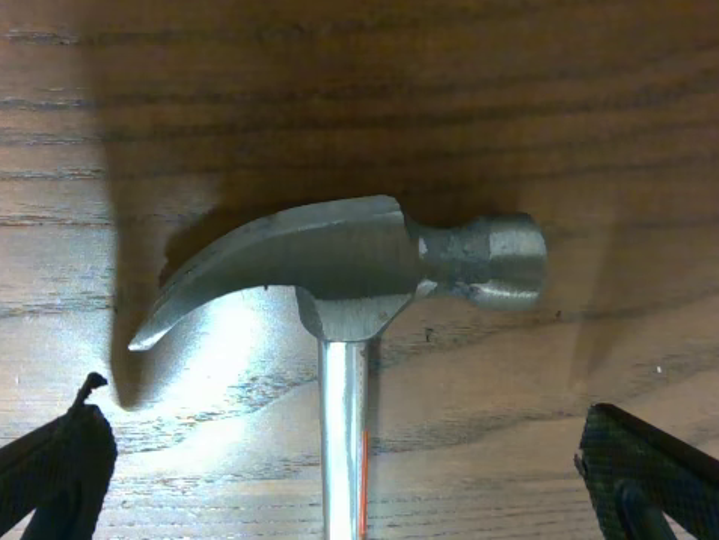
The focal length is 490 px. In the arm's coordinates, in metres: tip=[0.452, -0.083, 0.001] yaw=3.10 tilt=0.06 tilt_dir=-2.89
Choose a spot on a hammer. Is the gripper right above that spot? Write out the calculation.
Hammer: at (362, 260)
Where the gripper would land: (340, 429)
Offset right in the image ≈ 0.002 m
Offset up in the image ≈ 0.041 m
Image right, in the arm's axes = (cos(yaw), sin(yaw)) = (cos(3.10), sin(3.10)) = (-0.999, 0.042)
Image up, in the arm's axes = (-sin(yaw), cos(yaw)) = (-0.042, -0.999)
Move = offset right × image right + offset up × image up = 0.002 × (-0.999, 0.042) + 0.041 × (-0.042, -0.999) = (-0.004, -0.041) m
New position = tip + move = (0.452, -0.083) + (-0.004, -0.041) = (0.448, -0.124) m
Length of the move = √((-0.004)² + (-0.041)²) = 0.041 m
Lined up (within 0.02 m)? 0.041 ≥ 0.02, so no
